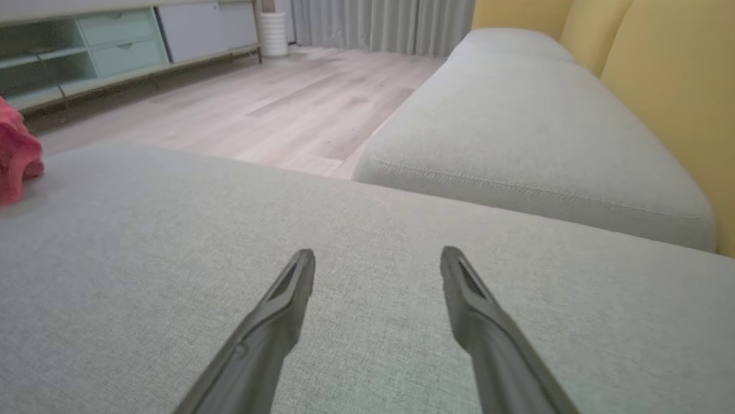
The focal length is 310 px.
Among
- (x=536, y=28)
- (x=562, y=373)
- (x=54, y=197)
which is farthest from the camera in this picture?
(x=536, y=28)

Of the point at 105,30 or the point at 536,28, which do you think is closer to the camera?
the point at 105,30

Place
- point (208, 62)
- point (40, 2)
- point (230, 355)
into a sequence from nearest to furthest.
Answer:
point (230, 355), point (40, 2), point (208, 62)

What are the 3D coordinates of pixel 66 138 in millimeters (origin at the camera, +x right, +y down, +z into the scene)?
(-1435, -330, 1485)

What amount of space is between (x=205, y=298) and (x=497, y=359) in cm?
20.8

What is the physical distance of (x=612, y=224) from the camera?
41.8 centimetres

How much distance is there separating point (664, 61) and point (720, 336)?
2.774 ft

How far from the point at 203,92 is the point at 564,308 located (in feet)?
7.89

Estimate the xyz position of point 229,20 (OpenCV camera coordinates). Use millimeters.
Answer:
(-1037, -1399, 2444)

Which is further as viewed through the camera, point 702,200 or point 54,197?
point 702,200

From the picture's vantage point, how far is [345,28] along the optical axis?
11.650 feet

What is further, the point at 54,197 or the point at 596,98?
the point at 596,98

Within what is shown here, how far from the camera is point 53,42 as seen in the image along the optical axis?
5.310ft

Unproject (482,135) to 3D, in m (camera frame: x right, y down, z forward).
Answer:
(0.195, -0.120, 0.535)

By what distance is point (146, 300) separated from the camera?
214mm

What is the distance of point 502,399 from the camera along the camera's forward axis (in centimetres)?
5.8

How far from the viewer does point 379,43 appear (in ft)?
11.50

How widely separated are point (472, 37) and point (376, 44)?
192.5 cm

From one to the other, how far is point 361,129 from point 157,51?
1.45 m

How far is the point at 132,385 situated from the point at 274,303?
6.03 inches

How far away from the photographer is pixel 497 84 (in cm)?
79.8

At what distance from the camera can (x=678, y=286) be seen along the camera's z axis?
0.24 metres

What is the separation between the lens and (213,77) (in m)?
2.49
